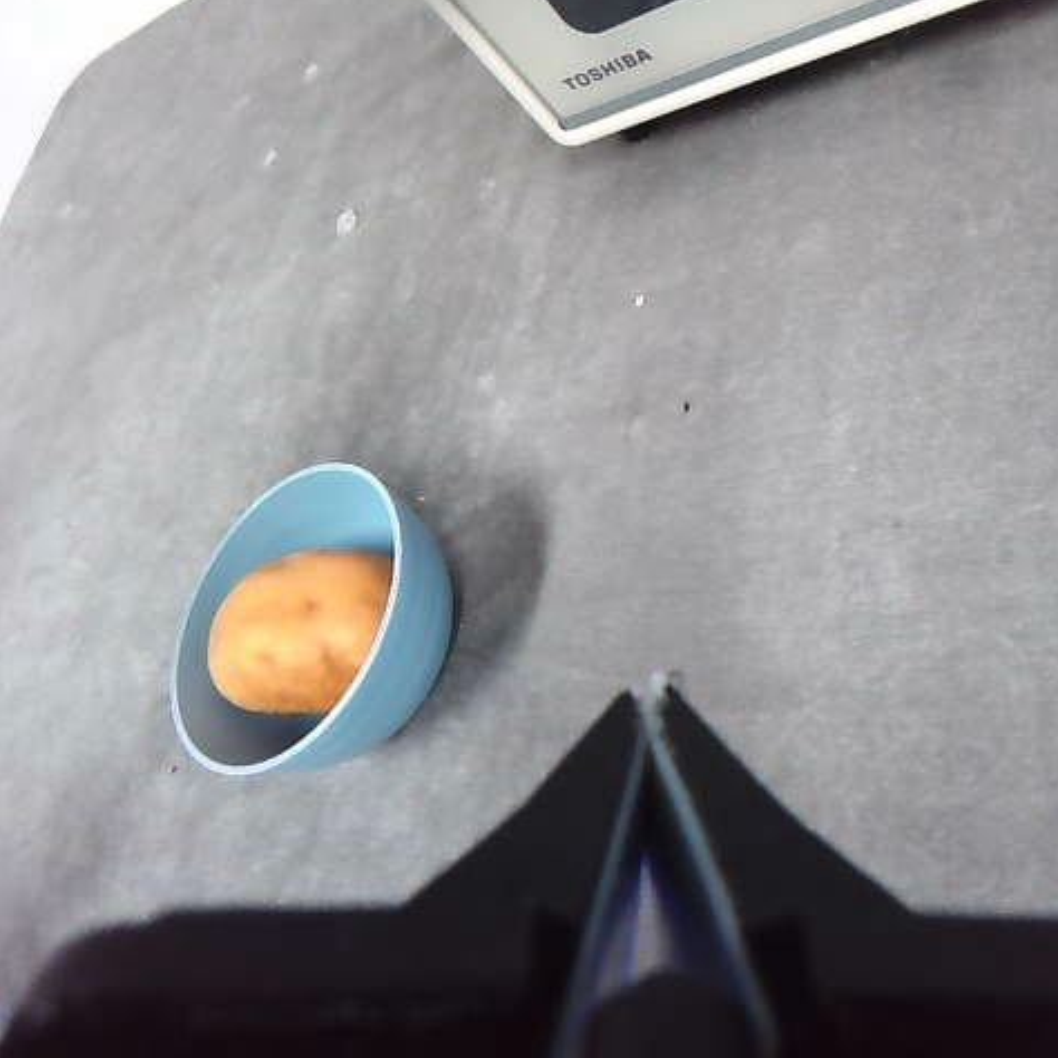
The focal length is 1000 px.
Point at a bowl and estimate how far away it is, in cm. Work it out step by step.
Pixel: (414, 626)
Edges: (199, 765), (414, 511)
Size in pixels = √((414 - 199)² + (765 - 511)²) = 333 px
Real size ≈ 11.7 cm
Depth = focal length × real size / size in pixels = 1000 × 11.7 / 333 = 35.1 cm
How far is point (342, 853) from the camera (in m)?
0.383
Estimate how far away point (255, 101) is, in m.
0.700
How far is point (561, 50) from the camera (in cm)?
39.7
